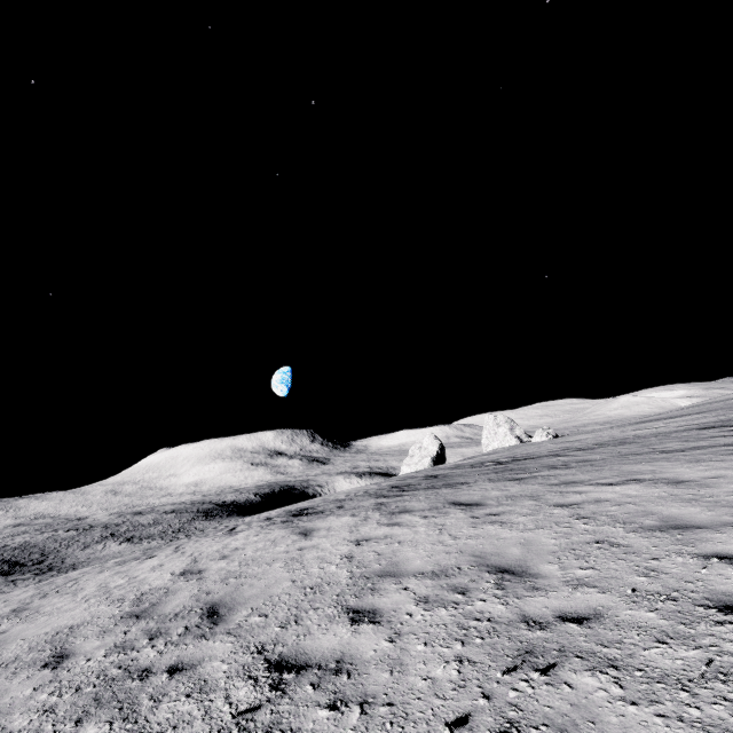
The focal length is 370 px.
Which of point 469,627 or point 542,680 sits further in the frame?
point 469,627

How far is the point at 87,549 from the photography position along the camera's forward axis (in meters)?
74.1

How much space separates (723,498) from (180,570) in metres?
10.5

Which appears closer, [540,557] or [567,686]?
[567,686]

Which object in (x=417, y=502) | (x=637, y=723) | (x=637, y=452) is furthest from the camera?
(x=637, y=452)

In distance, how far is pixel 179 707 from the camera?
326 centimetres

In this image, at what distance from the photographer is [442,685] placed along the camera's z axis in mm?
2910

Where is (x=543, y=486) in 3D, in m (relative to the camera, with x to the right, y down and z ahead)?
(4.44, 3.00, 9.20)

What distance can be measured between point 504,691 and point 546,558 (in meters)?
2.55

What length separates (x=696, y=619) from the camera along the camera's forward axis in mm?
3102

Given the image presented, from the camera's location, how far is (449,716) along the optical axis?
8.49 ft

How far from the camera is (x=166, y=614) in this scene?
5680 millimetres

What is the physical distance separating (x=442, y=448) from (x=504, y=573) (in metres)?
50.3

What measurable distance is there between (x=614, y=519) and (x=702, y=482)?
8.34 feet

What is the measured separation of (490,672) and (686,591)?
2165 mm

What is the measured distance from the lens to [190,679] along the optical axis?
3668mm

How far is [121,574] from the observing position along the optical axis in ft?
32.7

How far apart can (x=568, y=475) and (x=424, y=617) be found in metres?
7.61

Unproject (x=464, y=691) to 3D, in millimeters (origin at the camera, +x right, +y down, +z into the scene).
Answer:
(749, 2485, 2805)

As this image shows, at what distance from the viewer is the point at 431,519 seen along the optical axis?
8125 millimetres

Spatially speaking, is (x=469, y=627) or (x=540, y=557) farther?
(x=540, y=557)

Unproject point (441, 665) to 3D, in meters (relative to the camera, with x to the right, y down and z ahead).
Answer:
(0.64, 2.57, 3.15)

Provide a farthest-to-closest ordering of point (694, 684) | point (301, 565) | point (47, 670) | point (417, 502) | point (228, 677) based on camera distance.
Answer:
1. point (417, 502)
2. point (301, 565)
3. point (47, 670)
4. point (228, 677)
5. point (694, 684)
